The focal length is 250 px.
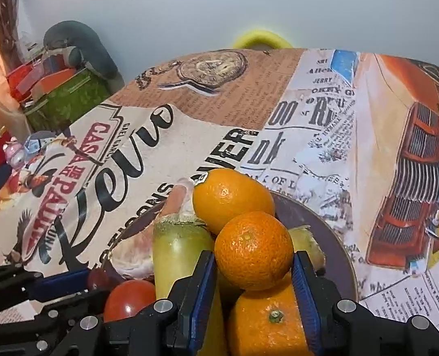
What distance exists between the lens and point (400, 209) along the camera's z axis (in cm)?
18.1

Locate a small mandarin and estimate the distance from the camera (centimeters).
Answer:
(253, 250), 9.9 centimeters

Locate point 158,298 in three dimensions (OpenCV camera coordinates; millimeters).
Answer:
(-35, 65, 124)

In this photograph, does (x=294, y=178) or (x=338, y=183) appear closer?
(x=338, y=183)

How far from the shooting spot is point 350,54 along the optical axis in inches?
14.49

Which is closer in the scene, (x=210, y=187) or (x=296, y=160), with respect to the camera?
(x=210, y=187)

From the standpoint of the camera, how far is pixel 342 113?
0.942 feet

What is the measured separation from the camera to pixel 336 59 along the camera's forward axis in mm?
373

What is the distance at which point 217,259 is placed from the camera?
11.0 cm

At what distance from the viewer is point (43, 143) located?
583 millimetres

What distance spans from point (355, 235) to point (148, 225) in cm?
17.2

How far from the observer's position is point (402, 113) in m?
0.24

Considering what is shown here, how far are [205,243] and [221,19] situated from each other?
1217 millimetres

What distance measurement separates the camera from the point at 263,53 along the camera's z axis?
1.530 feet

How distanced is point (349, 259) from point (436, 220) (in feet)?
0.33

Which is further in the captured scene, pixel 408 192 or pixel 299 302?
pixel 408 192

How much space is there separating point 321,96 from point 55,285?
373 millimetres

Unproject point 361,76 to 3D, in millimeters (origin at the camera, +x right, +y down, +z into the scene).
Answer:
(212, -163, 321)
